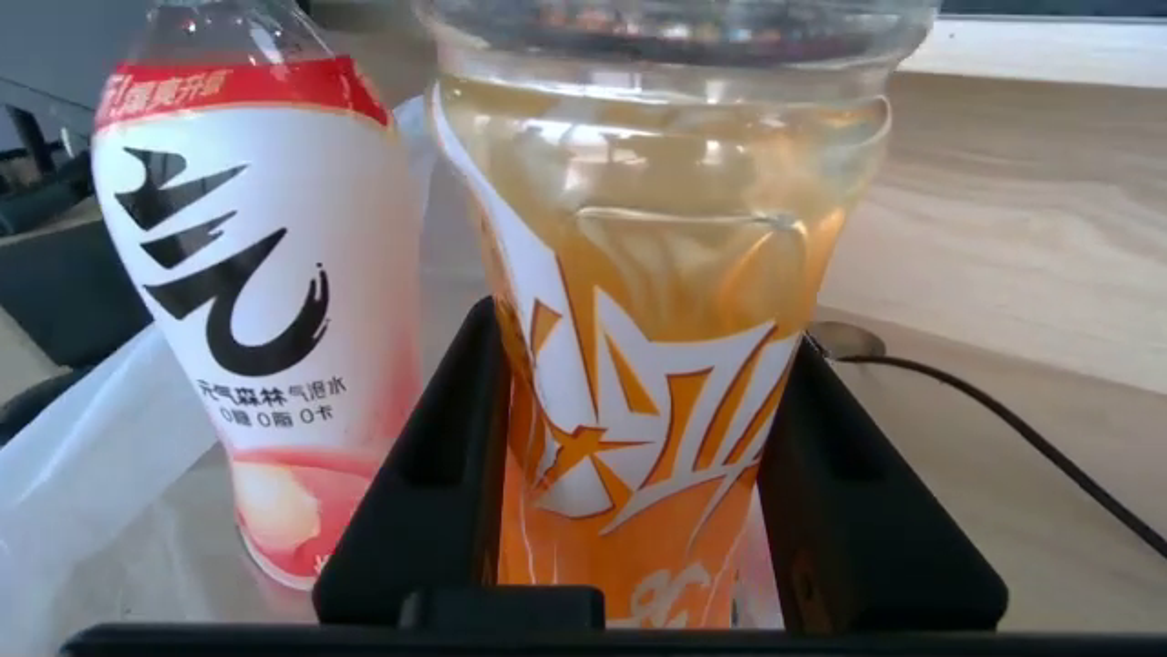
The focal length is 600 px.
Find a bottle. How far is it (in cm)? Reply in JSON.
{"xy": [258, 199], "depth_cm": 11.2}
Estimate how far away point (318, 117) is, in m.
0.115
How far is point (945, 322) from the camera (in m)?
0.356
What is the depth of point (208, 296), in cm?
11.9
